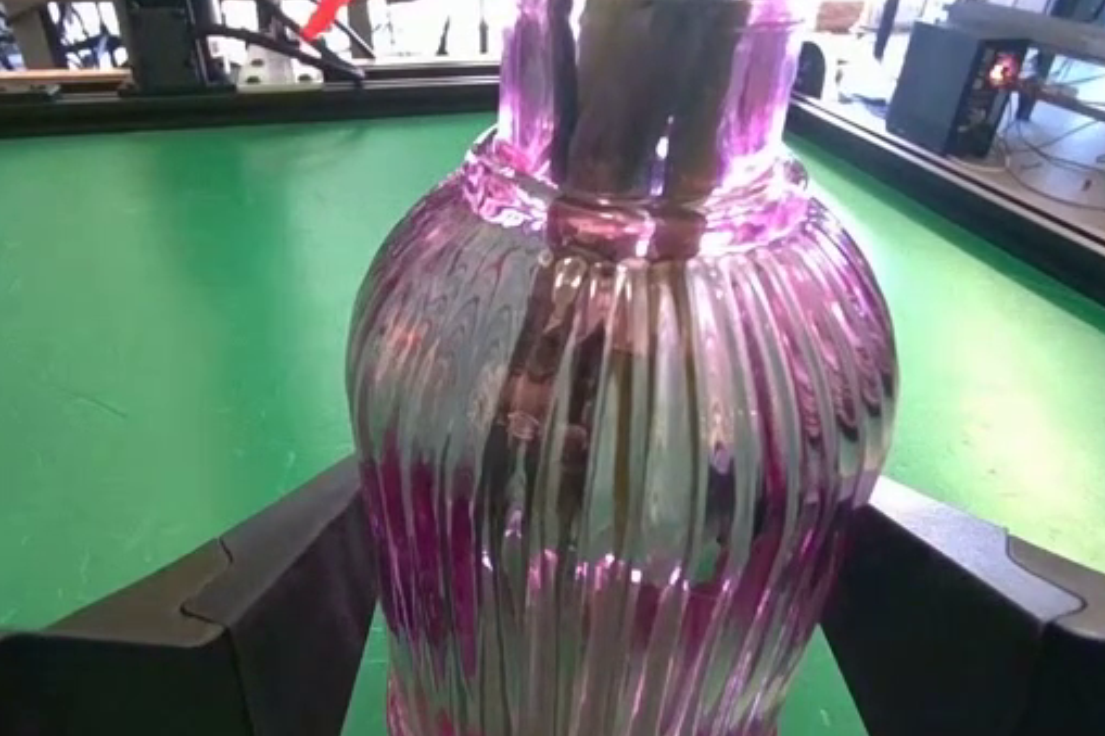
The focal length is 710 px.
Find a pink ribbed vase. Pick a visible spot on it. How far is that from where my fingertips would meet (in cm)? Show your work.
Where the fingertips would meet: pixel (607, 484), depth ≈ 10.9 cm
Pink ribbed vase: pixel (621, 435), depth ≈ 6.5 cm
Forward = object depth - fingertip depth = 6.5 - 10.9 = -4.4 cm
Right of the fingertips ≈ -0.3 cm
Down from the fingertips ≈ -1.2 cm
Straight-line distance = sqrt(forward^2 + right^2 + down^2) = sqrt((-4.4)^2 + (-0.3)^2 + (-1.2)^2) = 4.6 cm
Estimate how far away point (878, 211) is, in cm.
34.3
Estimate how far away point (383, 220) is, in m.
0.317
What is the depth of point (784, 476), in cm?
6.9
